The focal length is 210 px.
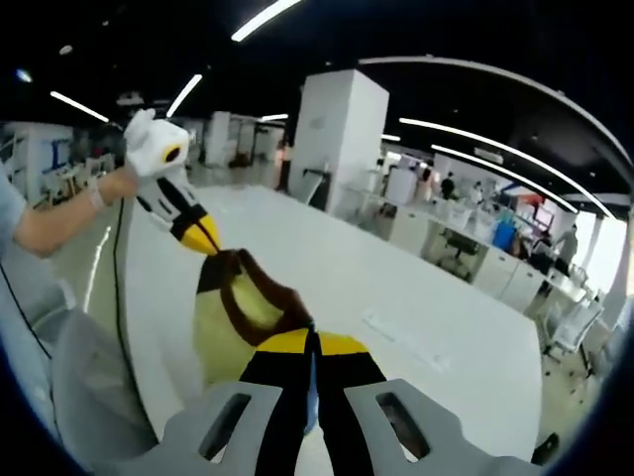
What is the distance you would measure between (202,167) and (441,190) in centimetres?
824.4

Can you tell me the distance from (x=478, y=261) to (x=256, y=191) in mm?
2570

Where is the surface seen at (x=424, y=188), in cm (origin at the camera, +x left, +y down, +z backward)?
(-242.0, -108.8, -405.0)

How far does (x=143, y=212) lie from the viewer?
937mm

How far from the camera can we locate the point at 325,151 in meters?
2.94

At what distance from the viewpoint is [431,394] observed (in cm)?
31.9

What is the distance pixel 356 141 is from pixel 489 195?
6.85m

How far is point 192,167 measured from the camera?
612.6cm

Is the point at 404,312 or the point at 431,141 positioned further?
the point at 431,141

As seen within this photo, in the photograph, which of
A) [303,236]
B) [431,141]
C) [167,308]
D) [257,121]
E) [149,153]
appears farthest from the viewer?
[257,121]

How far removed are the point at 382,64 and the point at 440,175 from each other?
6437mm

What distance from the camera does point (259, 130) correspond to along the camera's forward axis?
23.219 feet

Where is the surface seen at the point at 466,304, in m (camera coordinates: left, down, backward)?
(-0.614, 0.266, -0.653)

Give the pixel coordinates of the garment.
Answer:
(233, 317)

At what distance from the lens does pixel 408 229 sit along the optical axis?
90.97 inches

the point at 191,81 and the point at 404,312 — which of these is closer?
the point at 404,312

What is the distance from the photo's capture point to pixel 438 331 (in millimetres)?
516

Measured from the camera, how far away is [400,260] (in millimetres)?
944

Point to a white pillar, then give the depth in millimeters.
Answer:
(342, 134), 2691 millimeters
